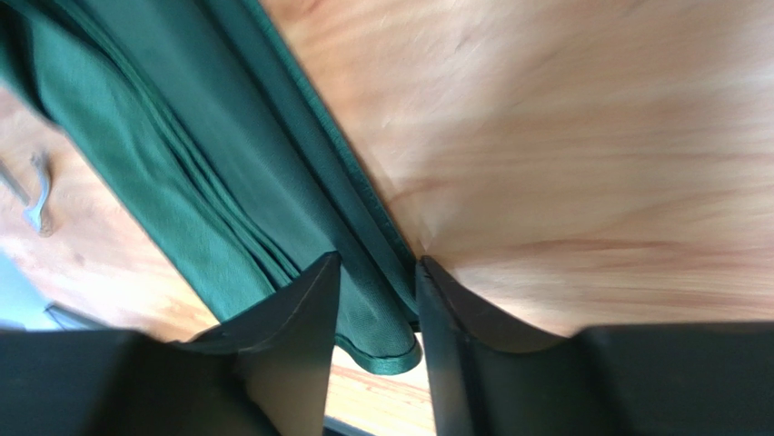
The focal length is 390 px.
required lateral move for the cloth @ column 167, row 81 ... Left.
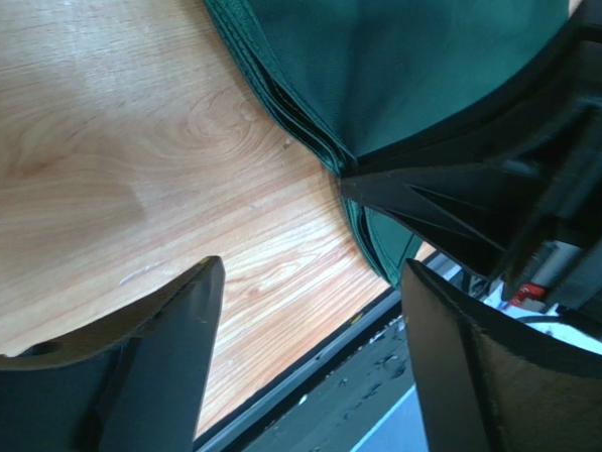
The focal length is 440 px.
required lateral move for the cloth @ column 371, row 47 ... Right.
